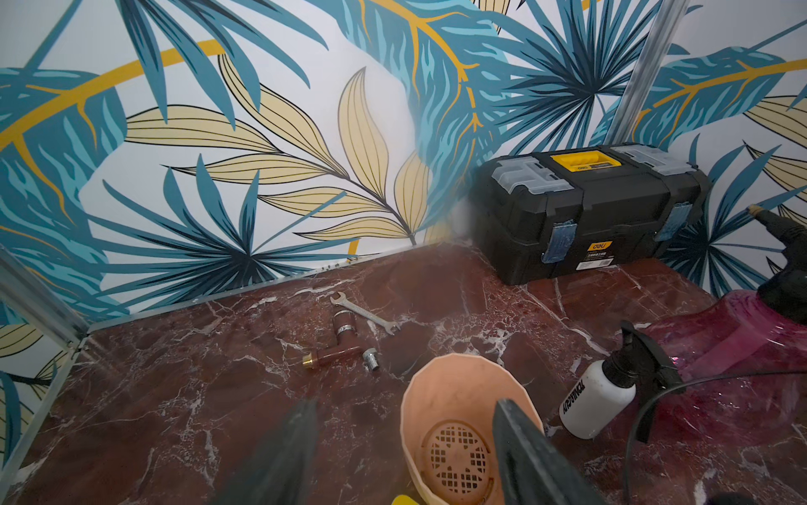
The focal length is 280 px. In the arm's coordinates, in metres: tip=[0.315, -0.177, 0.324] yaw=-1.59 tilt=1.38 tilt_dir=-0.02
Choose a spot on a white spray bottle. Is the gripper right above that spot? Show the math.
White spray bottle: pixel (603, 392)
Going straight down, the gripper lands: below the image
Offset right in the image ≈ 0.235 m
Offset up in the image ≈ 0.116 m
Image right, in the arm's axes = (cos(yaw), sin(yaw)) = (cos(-1.59), sin(-1.59)) = (-0.019, -1.000)
Image up, in the arm's axes = (-sin(yaw), cos(yaw)) = (1.000, -0.019)
Move = offset right × image right + offset up × image up = 0.235 × (-0.019, -1.000) + 0.116 × (1.000, -0.019) = (0.112, -0.237) m
Goal = tip + move = (0.315, -0.177) + (0.112, -0.237) = (0.427, -0.414) m
Length of the move = √(0.112² + (-0.237)²) = 0.262 m
Lined up (within 0.02 m)? 0.262 ≥ 0.02, so no
